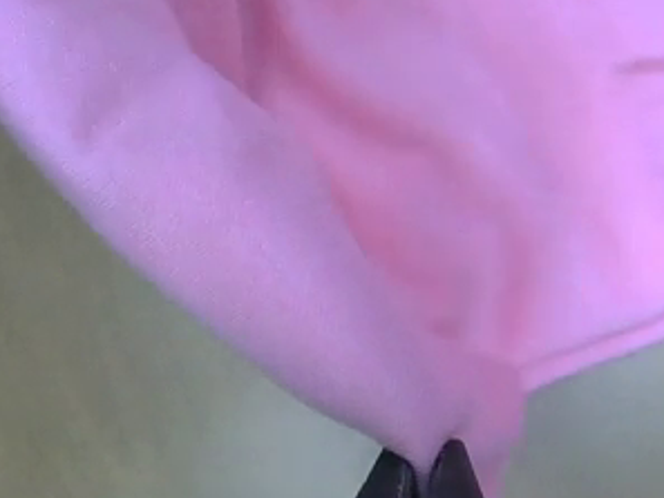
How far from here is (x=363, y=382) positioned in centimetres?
14.5

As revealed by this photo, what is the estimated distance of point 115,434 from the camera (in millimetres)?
287

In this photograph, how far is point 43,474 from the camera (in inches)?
11.53

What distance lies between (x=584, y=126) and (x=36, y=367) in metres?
0.182

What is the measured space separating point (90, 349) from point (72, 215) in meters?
0.042

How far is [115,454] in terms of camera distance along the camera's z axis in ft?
0.945

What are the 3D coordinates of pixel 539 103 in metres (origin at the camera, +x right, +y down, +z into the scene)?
(0.056, -0.039, 0.236)

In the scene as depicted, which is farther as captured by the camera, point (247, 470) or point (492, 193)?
point (247, 470)

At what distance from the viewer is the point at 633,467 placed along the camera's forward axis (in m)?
0.263

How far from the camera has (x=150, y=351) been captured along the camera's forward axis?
280 millimetres

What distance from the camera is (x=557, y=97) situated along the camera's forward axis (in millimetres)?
235

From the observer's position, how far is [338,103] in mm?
239

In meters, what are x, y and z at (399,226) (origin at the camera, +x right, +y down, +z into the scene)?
(0.018, -0.006, 0.237)

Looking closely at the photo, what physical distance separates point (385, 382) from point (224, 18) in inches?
4.80

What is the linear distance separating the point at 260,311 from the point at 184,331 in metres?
0.134

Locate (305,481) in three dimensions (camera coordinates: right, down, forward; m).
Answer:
(-0.009, 0.075, 0.280)

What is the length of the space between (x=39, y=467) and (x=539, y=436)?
161 millimetres

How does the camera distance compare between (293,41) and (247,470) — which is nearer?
(293,41)

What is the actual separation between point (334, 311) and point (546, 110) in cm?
11.6

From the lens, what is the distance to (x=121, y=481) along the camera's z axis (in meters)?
0.289
